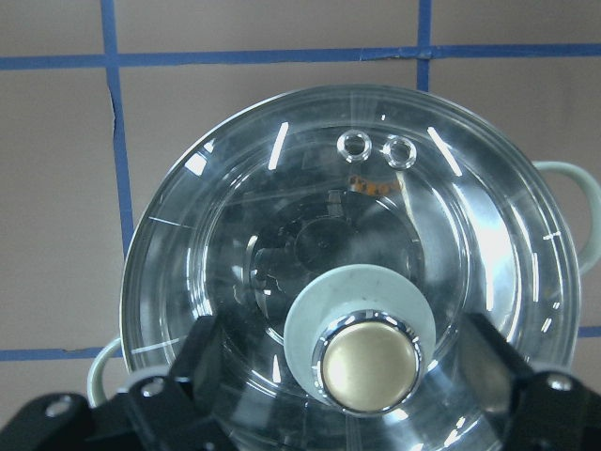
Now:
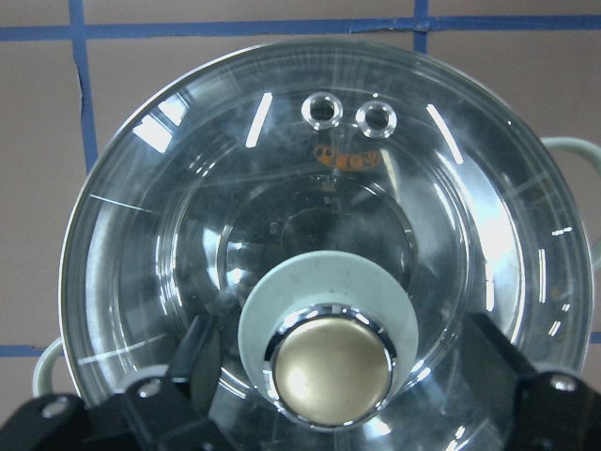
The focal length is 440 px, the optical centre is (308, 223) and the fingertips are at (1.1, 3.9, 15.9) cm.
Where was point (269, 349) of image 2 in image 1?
[317, 349]
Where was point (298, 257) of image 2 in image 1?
[335, 270]
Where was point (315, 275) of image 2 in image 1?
[350, 285]
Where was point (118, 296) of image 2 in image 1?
[166, 304]
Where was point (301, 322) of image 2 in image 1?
[343, 327]
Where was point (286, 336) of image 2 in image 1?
[331, 339]
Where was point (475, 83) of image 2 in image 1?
[480, 119]
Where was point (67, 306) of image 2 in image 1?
[126, 315]
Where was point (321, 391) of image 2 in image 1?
[361, 383]
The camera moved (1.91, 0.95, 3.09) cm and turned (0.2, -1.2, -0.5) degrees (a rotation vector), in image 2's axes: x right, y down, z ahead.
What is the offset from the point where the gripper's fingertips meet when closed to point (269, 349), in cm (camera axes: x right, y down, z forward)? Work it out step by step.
Same point in image 1: (317, 349)
Lens distortion: small
Corrected for the turn = (317, 349) rotated by (-0.2, 1.2, 0.5) degrees = (325, 351)
Shift in x = 325 - 269 = 56 px
Pixels from centre = 325 - 308 = 17 px
Depth = (focal length * move right - pixels from centre * move ahead) / shift = (440 * 1.91 - 17 * 3.09) / 56 = (840.4 - 52.53) / 56 = 787.87 / 56 = 14.1 cm
Right of the camera = (x - centre x) * depth / focal length = (269 - 308) * 14.1 / 440 = -1.2 cm
Down from the camera = (y - centre y) * depth / focal length = (349 - 223) * 14.1 / 440 = 4.0 cm
Offset = (right, down, depth) - fingertips = (-1.2, 4.0, 14.1) - (1.1, 3.9, 15.9) = (-2.3, 0.1, -1.8) cm
Is that point where the fingertips would close? maybe
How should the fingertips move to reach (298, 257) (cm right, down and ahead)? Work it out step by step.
Same point in image 1: (335, 270)
Lens distortion: small
Corrected for the turn = (335, 270) rotated by (-0.2, 1.2, 0.5) degrees = (344, 272)
Shift in x = 344 - 298 = 46 px
Pixels from centre = 344 - 308 = 36 px
Depth = (focal length * move right - pixels from centre * move ahead) / shift = (440 * 1.91 - 36 * 3.09) / 46 = (840.4 - 111.24) / 46 = 729.16 / 46 = 15.9 cm
Right of the camera = (x - centre x) * depth / focal length = (298 - 308) * 15.9 / 440 = -0.4 cm
Down from the camera = (y - centre y) * depth / focal length = (257 - 223) * 15.9 / 440 = 1.2 cm
Offset = (right, down, depth) - fingertips = (-0.4, 1.2, 15.9) - (1.1, 3.9, 15.9) = (-1.5, -2.7, 0.0) cm
Is that point where the fingertips would close? no
